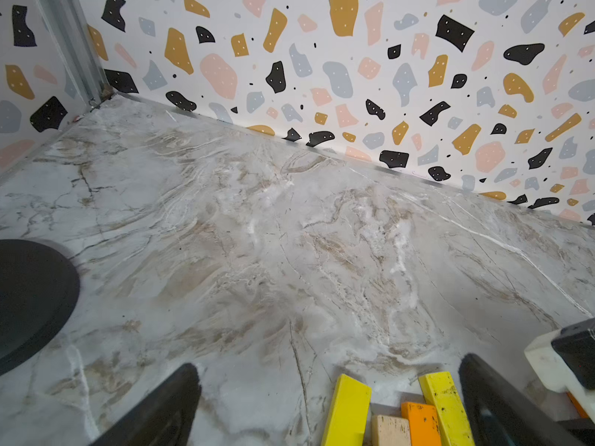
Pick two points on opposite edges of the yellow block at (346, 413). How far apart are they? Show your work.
True size ~ 3.2 cm
Edge pixels: (330, 409), (366, 418)
Size in pixels = sqrt((366 - 330)**2 + (418 - 409)**2) = 37 px
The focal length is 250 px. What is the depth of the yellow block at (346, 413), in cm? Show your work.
Depth = focal length * true size / size in pixels = 250 * 3.2 / 37 = 21.6 cm
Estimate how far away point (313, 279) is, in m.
0.293
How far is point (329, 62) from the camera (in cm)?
38.2
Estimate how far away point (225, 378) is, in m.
0.215
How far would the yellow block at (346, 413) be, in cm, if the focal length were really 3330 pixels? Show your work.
Depth = focal length * true size / size in pixels = 3330 * 3.2 / 37 = 288.0 cm
